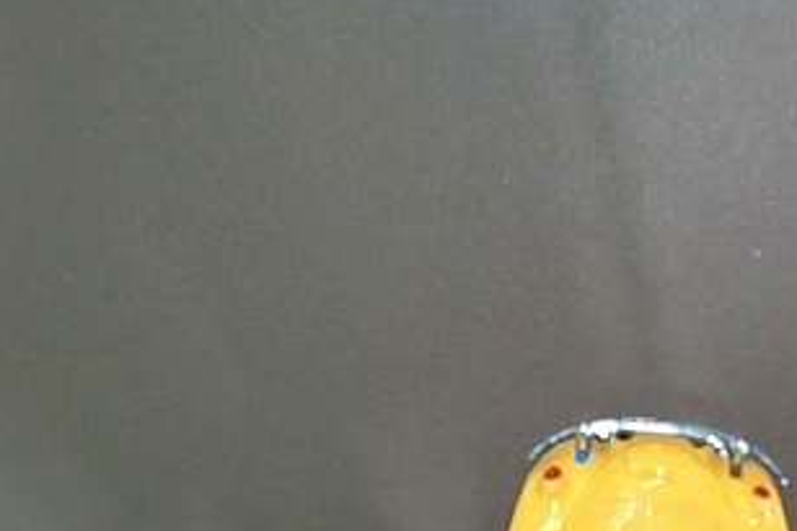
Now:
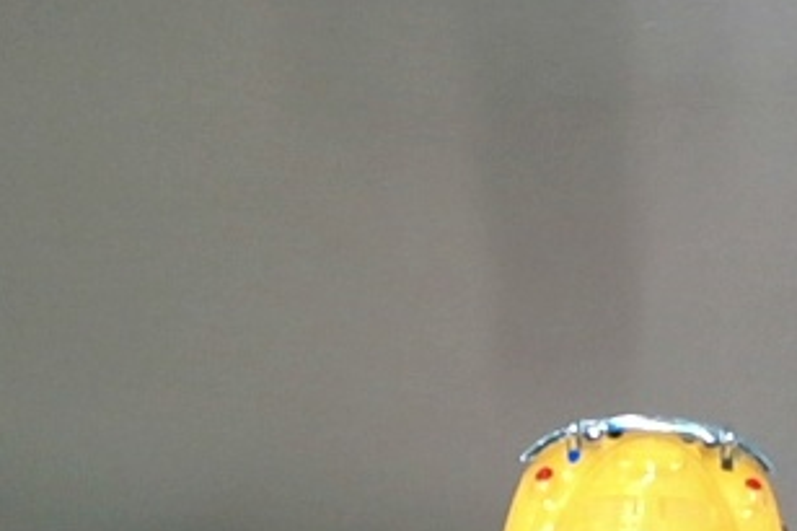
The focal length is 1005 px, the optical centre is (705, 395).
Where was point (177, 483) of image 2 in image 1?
out of view
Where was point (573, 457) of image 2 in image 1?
moved
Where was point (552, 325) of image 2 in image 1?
[32, 493]
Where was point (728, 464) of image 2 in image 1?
moved
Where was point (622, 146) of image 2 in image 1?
[140, 92]
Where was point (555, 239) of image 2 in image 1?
[14, 307]
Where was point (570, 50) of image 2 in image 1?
out of view
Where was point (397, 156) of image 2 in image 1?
out of view
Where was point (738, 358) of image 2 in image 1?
[449, 521]
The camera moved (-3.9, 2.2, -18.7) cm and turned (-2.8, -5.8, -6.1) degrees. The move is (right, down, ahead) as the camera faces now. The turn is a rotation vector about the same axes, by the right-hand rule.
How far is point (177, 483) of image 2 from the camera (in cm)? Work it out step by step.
Match in image 1: out of view, so can't triangulate
Depth ~ 37.3 cm
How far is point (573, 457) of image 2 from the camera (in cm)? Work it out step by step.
Match in image 1: it moved, so can't triangulate
Depth ~ 16.3 cm
